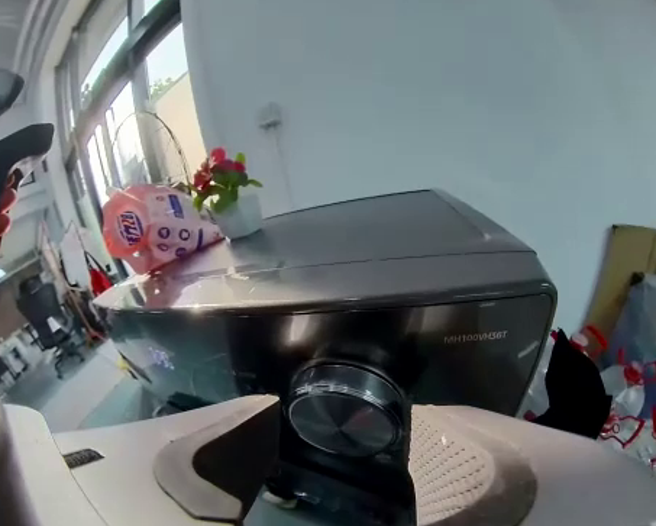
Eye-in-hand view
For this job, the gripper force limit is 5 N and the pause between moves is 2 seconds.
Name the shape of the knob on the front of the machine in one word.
Round
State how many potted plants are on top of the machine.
One potted plant
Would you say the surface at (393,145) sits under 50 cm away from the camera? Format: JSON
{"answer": false}
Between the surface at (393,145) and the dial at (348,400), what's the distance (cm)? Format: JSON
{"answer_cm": 82.8}
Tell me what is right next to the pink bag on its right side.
The potted flowers
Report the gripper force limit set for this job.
The gripper force limit is 5 N.
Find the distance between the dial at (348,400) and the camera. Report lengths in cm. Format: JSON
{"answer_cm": 8.4}
